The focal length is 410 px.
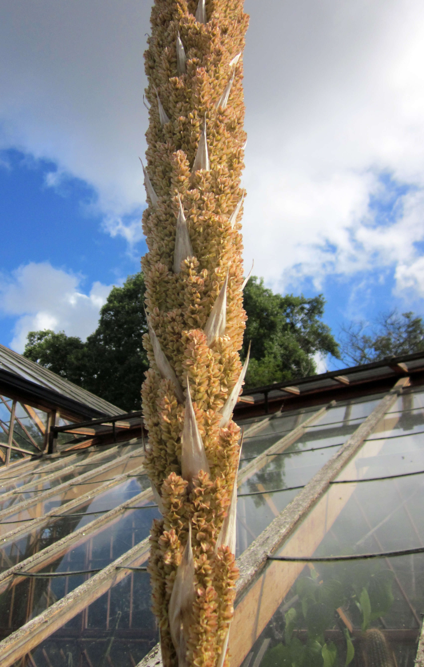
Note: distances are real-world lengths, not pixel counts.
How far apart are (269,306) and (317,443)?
19202mm

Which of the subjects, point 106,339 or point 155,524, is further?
point 106,339

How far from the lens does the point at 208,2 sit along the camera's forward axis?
259cm

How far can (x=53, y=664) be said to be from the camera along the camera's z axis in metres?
2.20

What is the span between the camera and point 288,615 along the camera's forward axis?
201 cm

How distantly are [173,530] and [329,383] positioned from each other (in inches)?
241

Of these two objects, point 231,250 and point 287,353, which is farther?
point 287,353

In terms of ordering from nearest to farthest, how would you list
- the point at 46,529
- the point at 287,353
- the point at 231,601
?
1. the point at 231,601
2. the point at 46,529
3. the point at 287,353

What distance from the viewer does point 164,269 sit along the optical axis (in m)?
1.89

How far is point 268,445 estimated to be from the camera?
17.4 ft

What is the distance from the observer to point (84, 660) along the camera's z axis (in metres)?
2.17

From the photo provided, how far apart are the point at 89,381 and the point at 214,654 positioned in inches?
940

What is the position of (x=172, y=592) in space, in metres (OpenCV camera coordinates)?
(-0.14, 0.90, 1.43)

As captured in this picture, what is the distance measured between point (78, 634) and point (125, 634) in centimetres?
34

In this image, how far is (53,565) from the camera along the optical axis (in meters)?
3.48

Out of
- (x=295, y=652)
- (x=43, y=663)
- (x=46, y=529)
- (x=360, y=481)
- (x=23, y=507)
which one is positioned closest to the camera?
(x=295, y=652)

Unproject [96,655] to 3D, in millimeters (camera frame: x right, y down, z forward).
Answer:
(-613, 1709, 2184)

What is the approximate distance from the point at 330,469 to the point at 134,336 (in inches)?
846

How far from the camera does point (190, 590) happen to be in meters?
1.41

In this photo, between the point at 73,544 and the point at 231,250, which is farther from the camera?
the point at 73,544

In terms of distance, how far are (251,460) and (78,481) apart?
282 cm

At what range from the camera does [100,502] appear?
4.76 m

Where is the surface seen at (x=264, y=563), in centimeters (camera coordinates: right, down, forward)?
(31, 134, 240)
